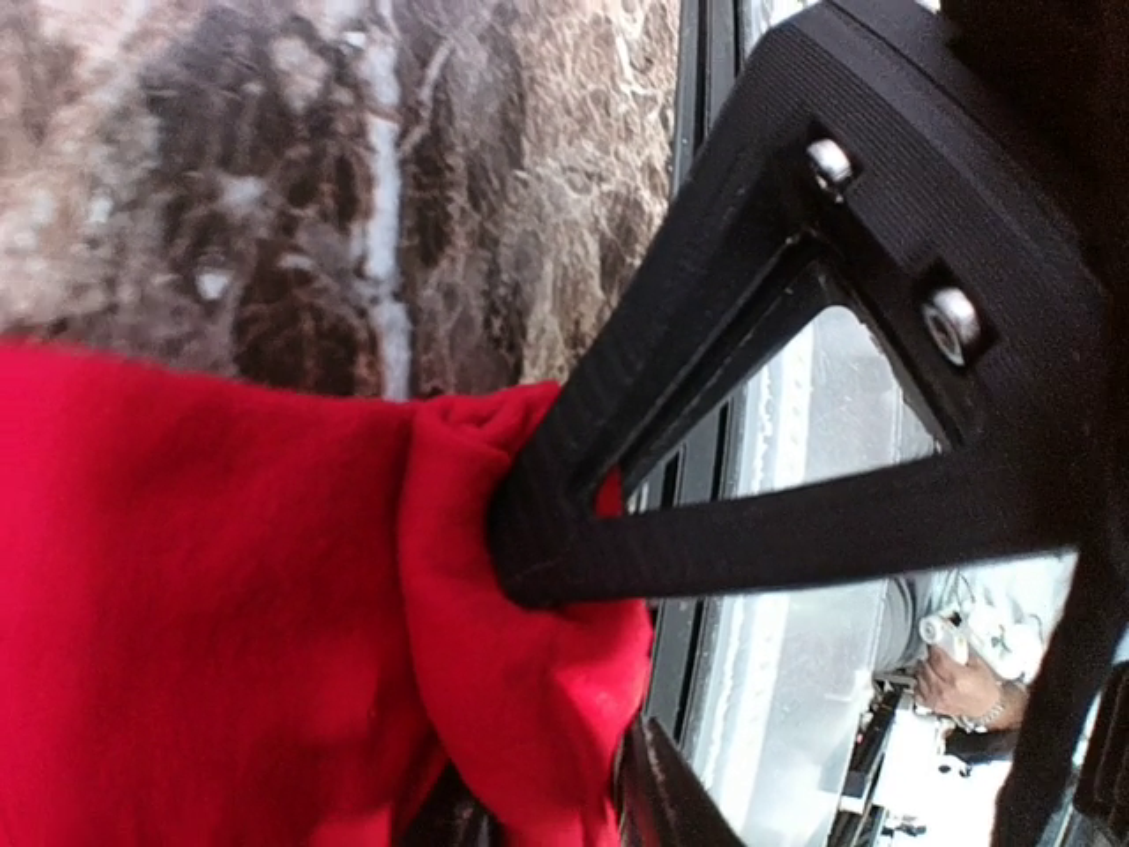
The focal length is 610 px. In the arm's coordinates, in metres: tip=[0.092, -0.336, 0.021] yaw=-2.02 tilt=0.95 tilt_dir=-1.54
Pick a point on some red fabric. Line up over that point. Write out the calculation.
Red fabric: at (260, 630)
Spot straight below the gripper: (500, 716)
Gap right in the picture ≈ -0.045 m
Gap up in the picture ≈ 0.031 m
Picture right, in the arm's axes = (cos(yaw), sin(yaw)) = (cos(-2.02), sin(-2.02)) = (-0.434, -0.901)
Picture up, in the arm's axes = (-sin(yaw), cos(yaw)) = (0.901, -0.434)
Move = gap right × picture right + gap up × picture up = -0.045 × (-0.434, -0.901) + 0.031 × (0.901, -0.434) = (0.047, 0.027) m
Target = tip + move = (0.092, -0.336) + (0.047, 0.027) = (0.139, -0.309) m
Length of the move = √(0.047² + 0.027²) = 0.054 m
Already lined up (within 0.02 m)? 0.054 ≥ 0.02, so no
